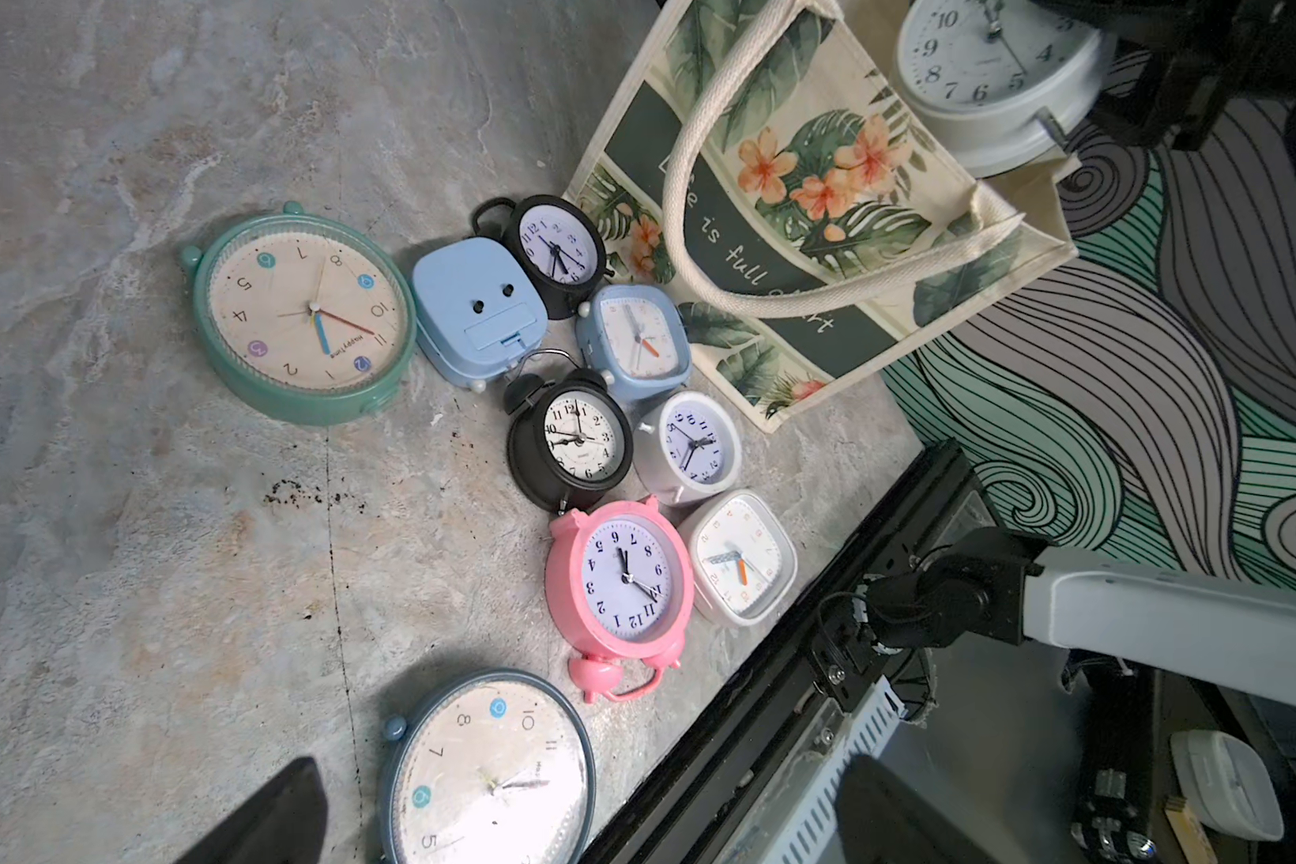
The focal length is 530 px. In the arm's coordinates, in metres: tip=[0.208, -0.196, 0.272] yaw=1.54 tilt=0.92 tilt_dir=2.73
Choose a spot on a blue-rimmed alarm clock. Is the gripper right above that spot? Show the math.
Blue-rimmed alarm clock: pixel (631, 335)
Going straight down, the gripper lands at: (389, 710)
Gap right in the image ≈ 0.160 m
Gap up in the image ≈ 0.274 m
Image right, in the arm's axes = (cos(yaw), sin(yaw)) = (cos(1.54), sin(1.54)) = (0.031, 1.000)
Image up, in the arm's axes = (-sin(yaw), cos(yaw)) = (-1.000, 0.031)
Move = gap right × image right + gap up × image up = 0.160 × (0.031, 1.000) + 0.274 × (-1.000, 0.031) = (-0.269, 0.168) m
Target = tip + move = (0.208, -0.196) + (-0.269, 0.168) = (-0.061, -0.028) m
Length of the move = √((-0.269)² + 0.168²) = 0.317 m
Lined up (within 0.02 m)? 0.317 ≥ 0.02, so no
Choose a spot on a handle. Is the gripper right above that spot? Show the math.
Handle: pixel (726, 81)
Going straight down, the gripper lands at: (389, 710)
Gap right in the image ≈ 0.128 m
Gap up in the image ≈ 0.329 m
Image right, in the arm's axes = (cos(yaw), sin(yaw)) = (cos(1.54), sin(1.54)) = (0.031, 1.000)
Image up, in the arm's axes = (-sin(yaw), cos(yaw)) = (-1.000, 0.031)
Move = gap right × image right + gap up × image up = 0.128 × (0.031, 1.000) + 0.329 × (-1.000, 0.031) = (-0.325, 0.138) m
Target = tip + move = (0.208, -0.196) + (-0.325, 0.138) = (-0.117, -0.058) m
Length of the move = √((-0.325)² + 0.138²) = 0.353 m
Lined up (within 0.02 m)? 0.353 ≥ 0.02, so no
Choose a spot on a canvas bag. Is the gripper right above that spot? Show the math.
Canvas bag: pixel (847, 247)
Going straight down, the gripper lands at: (389, 710)
Gap right in the image ≈ 0.245 m
Gap up in the image ≈ 0.277 m
Image right, in the arm's axes = (cos(yaw), sin(yaw)) = (cos(1.54), sin(1.54)) = (0.031, 1.000)
Image up, in the arm's axes = (-sin(yaw), cos(yaw)) = (-1.000, 0.031)
Move = gap right × image right + gap up × image up = 0.245 × (0.031, 1.000) + 0.277 × (-1.000, 0.031) = (-0.269, 0.254) m
Target = tip + move = (0.208, -0.196) + (-0.269, 0.254) = (-0.061, 0.058) m
Length of the move = √((-0.269)² + 0.254²) = 0.370 m
Lined up (within 0.02 m)? 0.370 ≥ 0.02, so no
